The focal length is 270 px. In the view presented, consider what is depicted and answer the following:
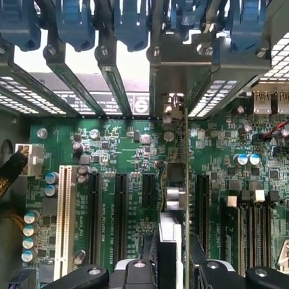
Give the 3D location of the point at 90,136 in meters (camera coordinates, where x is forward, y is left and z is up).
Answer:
(0.212, 0.043, 0.006)

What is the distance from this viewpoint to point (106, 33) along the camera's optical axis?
10.2 cm

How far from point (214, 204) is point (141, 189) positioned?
5.8 cm

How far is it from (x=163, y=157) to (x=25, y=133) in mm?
114

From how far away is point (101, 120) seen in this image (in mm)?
214

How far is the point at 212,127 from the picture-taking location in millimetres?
211

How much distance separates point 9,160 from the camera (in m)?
0.158

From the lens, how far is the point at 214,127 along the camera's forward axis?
21.1 centimetres

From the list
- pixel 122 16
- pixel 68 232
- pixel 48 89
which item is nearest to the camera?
pixel 122 16

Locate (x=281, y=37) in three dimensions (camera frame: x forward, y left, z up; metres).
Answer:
(0.114, -0.060, 0.047)

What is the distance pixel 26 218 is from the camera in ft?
0.656

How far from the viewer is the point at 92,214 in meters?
0.205

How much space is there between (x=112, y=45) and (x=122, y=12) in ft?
0.055

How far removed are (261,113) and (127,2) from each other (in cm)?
14.5

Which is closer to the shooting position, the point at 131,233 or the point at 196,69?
the point at 196,69

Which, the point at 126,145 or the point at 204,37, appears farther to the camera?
the point at 126,145

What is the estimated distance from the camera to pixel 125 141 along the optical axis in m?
0.212

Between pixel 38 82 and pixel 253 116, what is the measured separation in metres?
0.160

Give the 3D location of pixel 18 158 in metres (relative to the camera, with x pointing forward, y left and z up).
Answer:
(0.163, 0.077, -0.008)

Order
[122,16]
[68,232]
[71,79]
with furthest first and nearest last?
[68,232], [71,79], [122,16]

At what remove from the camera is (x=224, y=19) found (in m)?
0.096

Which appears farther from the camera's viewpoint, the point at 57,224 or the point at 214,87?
the point at 57,224

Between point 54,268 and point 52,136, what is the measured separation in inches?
3.88
